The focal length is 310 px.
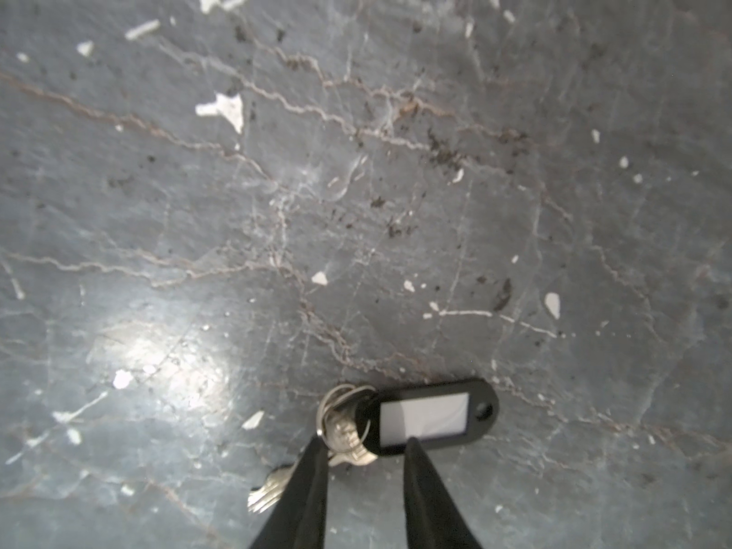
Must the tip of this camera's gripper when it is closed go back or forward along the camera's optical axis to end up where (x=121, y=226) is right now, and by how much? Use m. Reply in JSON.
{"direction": "back", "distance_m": 0.018}

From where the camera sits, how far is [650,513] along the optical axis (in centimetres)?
12.8

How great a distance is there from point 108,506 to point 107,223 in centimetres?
7.6

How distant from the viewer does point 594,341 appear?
0.107 m

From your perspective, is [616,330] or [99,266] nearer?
[99,266]

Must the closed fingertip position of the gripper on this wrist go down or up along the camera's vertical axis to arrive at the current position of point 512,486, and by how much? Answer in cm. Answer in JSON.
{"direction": "down", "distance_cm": 2.2}

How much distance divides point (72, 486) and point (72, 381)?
3.0 cm

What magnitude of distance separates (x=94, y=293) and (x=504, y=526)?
0.153 metres

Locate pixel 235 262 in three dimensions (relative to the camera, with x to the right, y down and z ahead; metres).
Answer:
(-0.035, -0.003, 0.083)

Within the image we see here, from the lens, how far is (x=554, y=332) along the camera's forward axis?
103mm

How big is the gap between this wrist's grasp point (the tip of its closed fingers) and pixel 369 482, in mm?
16

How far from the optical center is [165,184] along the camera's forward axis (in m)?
0.077

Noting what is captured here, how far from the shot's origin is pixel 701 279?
109mm

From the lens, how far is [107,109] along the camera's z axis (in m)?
0.072

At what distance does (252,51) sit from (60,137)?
0.048m

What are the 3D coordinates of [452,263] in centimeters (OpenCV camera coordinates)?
(2.6, -0.3, 9.3)

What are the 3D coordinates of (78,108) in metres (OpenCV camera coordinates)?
(-0.066, -0.036, 0.071)

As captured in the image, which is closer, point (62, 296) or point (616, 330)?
point (62, 296)

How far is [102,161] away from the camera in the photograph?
0.074 meters

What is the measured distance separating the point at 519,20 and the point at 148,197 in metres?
0.106

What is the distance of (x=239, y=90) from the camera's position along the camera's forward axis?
2.97 inches

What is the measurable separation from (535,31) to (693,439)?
158mm

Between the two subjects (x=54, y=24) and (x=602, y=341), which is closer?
(x=54, y=24)

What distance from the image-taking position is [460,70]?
0.083m

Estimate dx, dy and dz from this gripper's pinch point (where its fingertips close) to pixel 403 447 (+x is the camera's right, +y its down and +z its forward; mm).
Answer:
(11, 2, 5)
